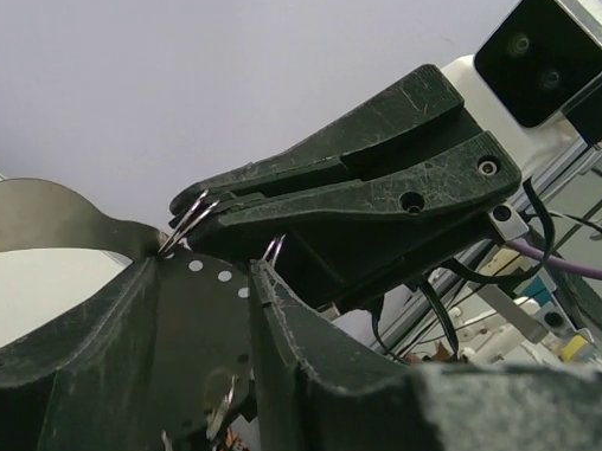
<question>Between the spot at pixel [184, 316] and the spot at pixel [187, 146], what's the distance? Measure in metres. Leave out the unit.</question>
<answer>0.614</answer>
<question>What is the distance between the camera and the spot at pixel [231, 270]? Measure in metres. Leave out the unit.</question>
<answer>0.164</answer>
<question>From where this photo was taken, how far away is the spot at pixel [549, 5]? Measure in metres. Leave out the unit.</question>
<answer>0.197</answer>
<question>Please report how much more distance separates the camera from the spot at pixel [572, 49] than from the spot at pixel [184, 316]. Measure in metres. Leave out the unit.</question>
<answer>0.036</answer>
<question>How far does the spot at pixel [344, 178] lie from the point of view of this shot? Measure in metres. Leave out the unit.</question>
<answer>0.188</answer>
<question>Camera-to-spot at pixel [187, 146] range? Measure in metres. Leave out the unit.</question>
<answer>0.743</answer>
<question>Distance, the spot at pixel [442, 167] to the spot at pixel [231, 270]? Measure in metres. Leave out the unit.</question>
<answer>0.084</answer>
